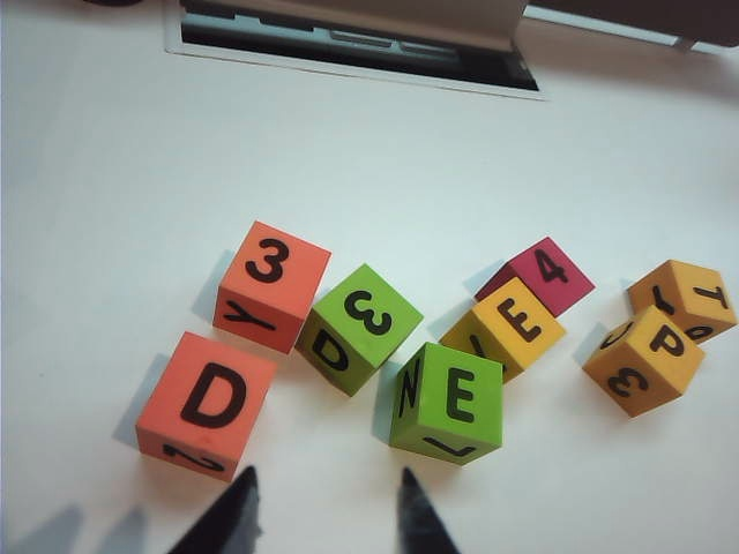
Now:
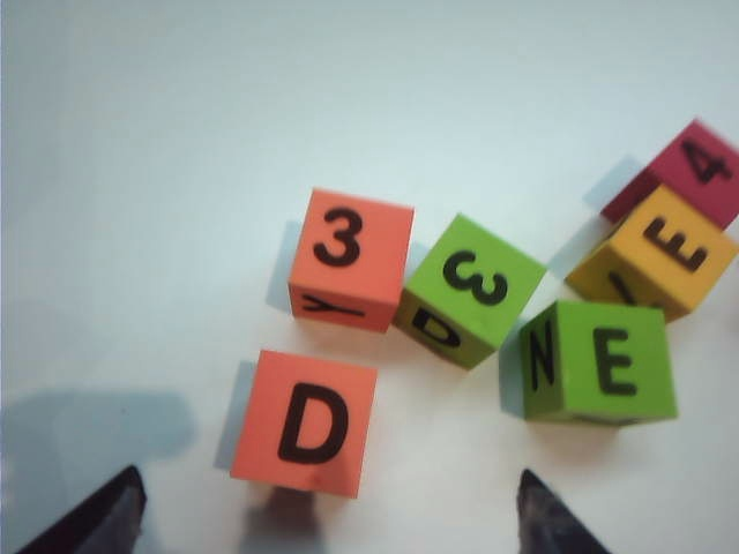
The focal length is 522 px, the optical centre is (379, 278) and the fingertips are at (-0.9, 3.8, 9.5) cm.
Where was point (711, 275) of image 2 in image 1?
[542, 347]
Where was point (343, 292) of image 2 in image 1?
[263, 301]
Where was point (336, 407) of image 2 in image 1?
[237, 388]
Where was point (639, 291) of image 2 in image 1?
[488, 350]
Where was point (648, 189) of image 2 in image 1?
[506, 279]
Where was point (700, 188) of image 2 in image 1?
[543, 284]
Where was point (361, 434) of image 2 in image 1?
[254, 413]
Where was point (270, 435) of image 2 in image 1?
[177, 399]
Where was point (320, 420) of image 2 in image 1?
[222, 394]
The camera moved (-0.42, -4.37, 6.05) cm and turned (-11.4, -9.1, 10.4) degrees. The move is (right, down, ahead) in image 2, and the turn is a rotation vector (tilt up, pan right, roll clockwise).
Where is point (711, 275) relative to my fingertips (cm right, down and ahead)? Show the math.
Same point in image 1: (542, 347)
Lens distortion: small
Corrected for the turn = (542, 347) rotated by (11.4, 9.1, -10.4) degrees = (639, 204)
Disparity in x = 639 - 711 = -72 px
Pixels from centre = 639 - 379 = 260 px
Depth = (focal length × move right - pixels from centre × move ahead) / disparity = (522 × (-0.42) - 260 × 6.05) / (-72) = (-219.24 - 1573) / (-72) = -1792.24 / (-72) = 24.9 cm
Right of the camera = (x - centre x) × depth / focal length = (711 - 379) × 24.9 / 522 = 15.8 cm
Down from the camera = (y - centre y) × depth / focal length = (275 - 278) × 24.9 / 522 = -0.1 cm
From the fingertips = (right, down, depth) - fingertips = (15.8, -0.1, 24.9) - (-0.9, 3.8, 9.5) = (16.7, -3.9, 15.4) cm
Would closing now pinch that exact spot? no
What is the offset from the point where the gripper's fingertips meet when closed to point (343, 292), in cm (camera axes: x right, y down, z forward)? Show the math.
Same point in image 1: (263, 301)
Lens distortion: small
Corrected for the turn = (263, 301) rotated by (11.4, 9.1, -10.4) degrees = (344, 210)
Disparity in y = 210 - 292 = -82 px
Pixels from centre = 210 - 278 = -68 px
Depth = (focal length × move down - pixels from centre × move ahead) / disparity = (522 × (-4.37) - (-68) × 6.05) / (-82) = (-2281.14 - (-411.4)) / (-82) = -1869.74 / (-82) = 22.8 cm
Right of the camera = (x - centre x) × depth / focal length = (343 - 379) × 22.8 / 522 = -1.6 cm
Down from the camera = (y - centre y) × depth / focal length = (292 - 278) × 22.8 / 522 = 0.6 cm
From the fingertips = (right, down, depth) - fingertips = (-1.6, 0.6, 22.8) - (-0.9, 3.8, 9.5) = (-0.7, -3.2, 13.3) cm
Would closing now pinch that exact spot? no
